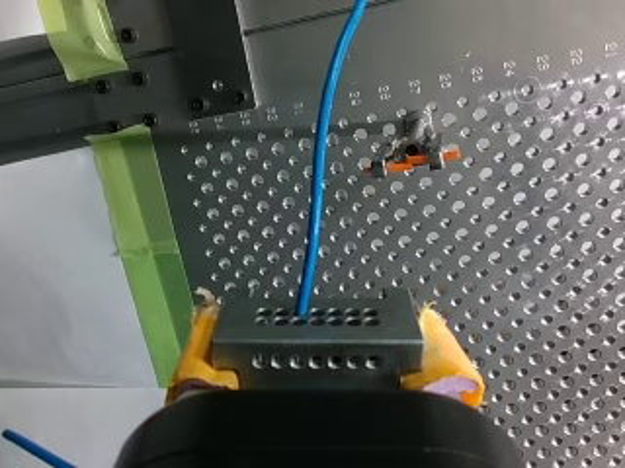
The surface at x=49, y=137 is at a depth of 18 in.
From the viewpoint of this photo, the surface at x=424, y=254 is 17 in away.
The surface at x=551, y=41 lies at roughly 15 in from the camera.
The distance from the surface at x=139, y=225 to the surface at x=180, y=145 is 3 in.
Between the surface at x=588, y=355 and the surface at x=141, y=229, the distance is 14 in.
Measured point to point, the surface at x=424, y=254 and the surface at x=49, y=137 are 12 in apart.
The surface at x=588, y=355 appears at a camera distance of 17 in.
From the viewpoint of this photo, the surface at x=180, y=145 is 17 in away.
